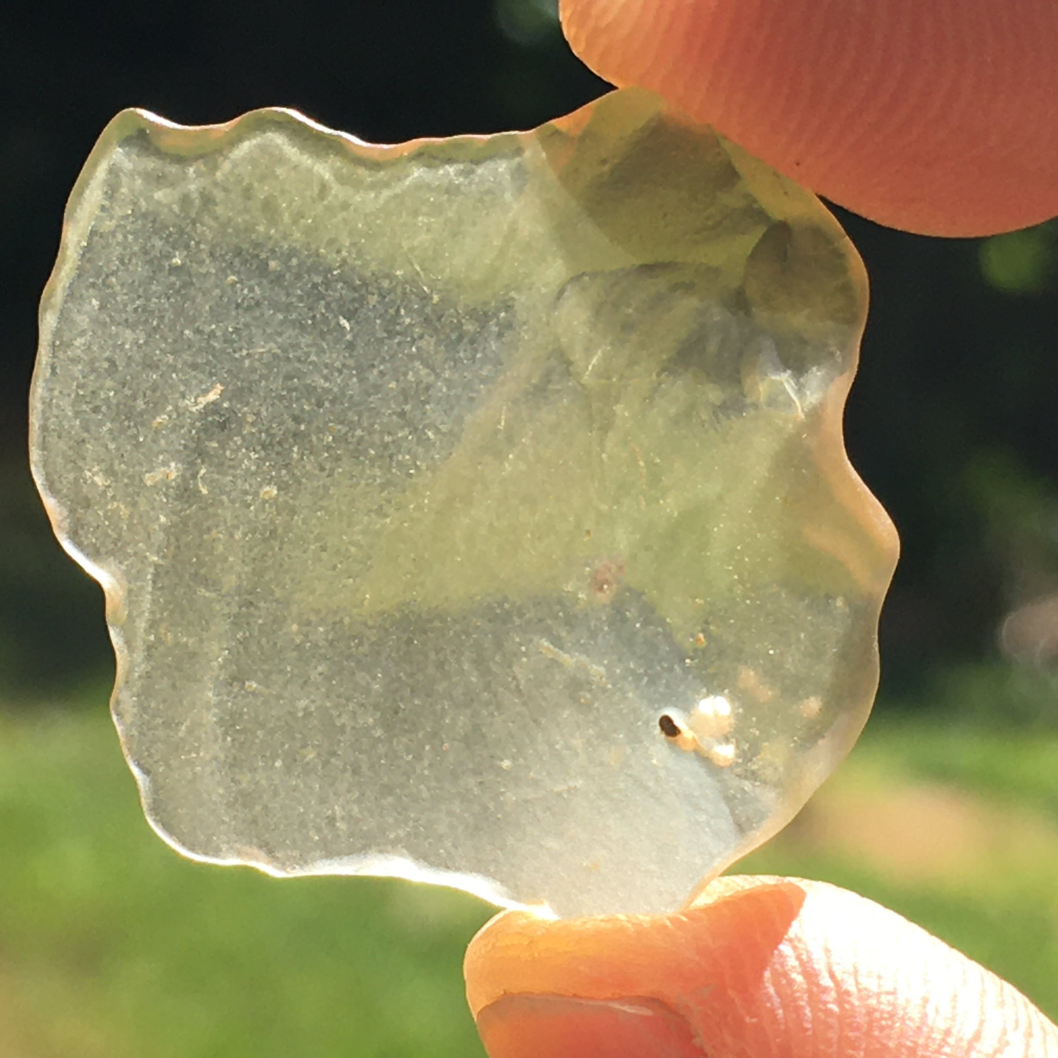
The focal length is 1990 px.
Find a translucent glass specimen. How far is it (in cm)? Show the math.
Position in the image: (464, 497)
Edges: (65, 256), (858, 726)
Size in the image = √((858 − 65)² + (726 − 256)²) = 922 px
Actual size ≈ 3.5 cm
Depth = focal length × actual size ÷ size in the image = 1990 × 3.5 ÷ 922 = 7.6 cm
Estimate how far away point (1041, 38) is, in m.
0.075
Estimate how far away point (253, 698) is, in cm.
7.6
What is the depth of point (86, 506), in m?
0.074
